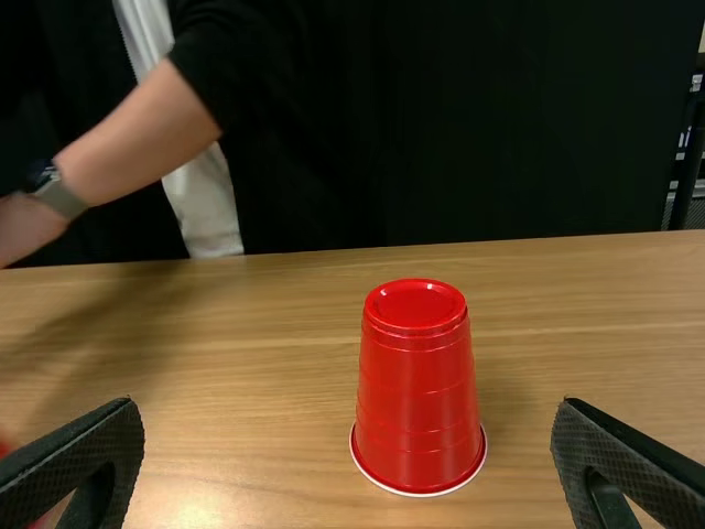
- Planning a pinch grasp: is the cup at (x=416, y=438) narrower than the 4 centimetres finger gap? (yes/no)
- no
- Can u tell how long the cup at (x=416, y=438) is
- approximately 13.8 centimetres
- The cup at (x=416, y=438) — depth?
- approximately 25.8 centimetres
